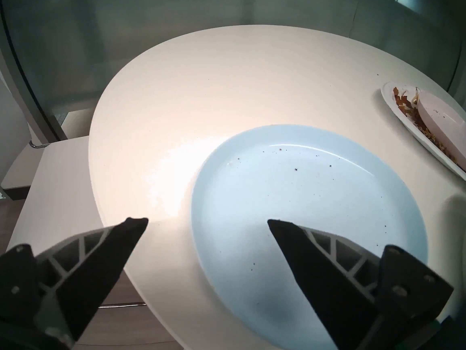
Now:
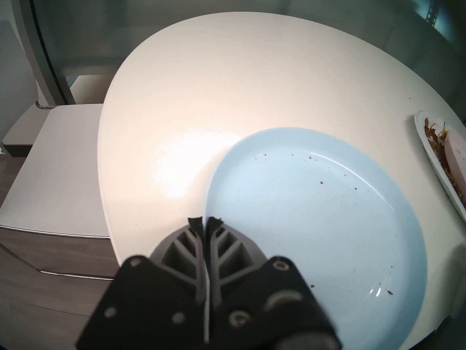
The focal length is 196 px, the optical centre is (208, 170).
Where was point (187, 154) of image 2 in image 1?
[167, 159]
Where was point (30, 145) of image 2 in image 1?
[28, 186]
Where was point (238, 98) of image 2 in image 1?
[210, 105]
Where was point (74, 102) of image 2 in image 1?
[66, 137]
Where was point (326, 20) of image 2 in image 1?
[292, 21]
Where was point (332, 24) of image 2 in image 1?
[298, 24]
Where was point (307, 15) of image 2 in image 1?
[273, 20]
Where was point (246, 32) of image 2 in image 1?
[213, 46]
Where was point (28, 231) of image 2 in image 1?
hidden
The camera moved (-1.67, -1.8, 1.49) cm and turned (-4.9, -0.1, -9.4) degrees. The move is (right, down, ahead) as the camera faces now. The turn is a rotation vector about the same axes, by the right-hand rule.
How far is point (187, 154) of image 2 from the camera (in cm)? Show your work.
Same point in image 1: (167, 159)
Lens distortion: small
Corrected for the turn = (167, 159) rotated by (4.9, 0.1, 9.4) degrees = (171, 136)
Shift in y = 136 - 154 = -18 px
Pixels from centre = 136 - 170 = -34 px
Depth = (focal length * move down - pixels from centre * move ahead) / shift = (196 * (-1.8) - (-34) * 1.49) / (-18) = (-352.8 - (-50.66)) / (-18) = -302.14 / (-18) = 16.8 cm
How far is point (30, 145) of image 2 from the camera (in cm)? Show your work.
Same point in image 1: (28, 186)
Lens distortion: too large to triangulate
Depth: about 93.5 cm
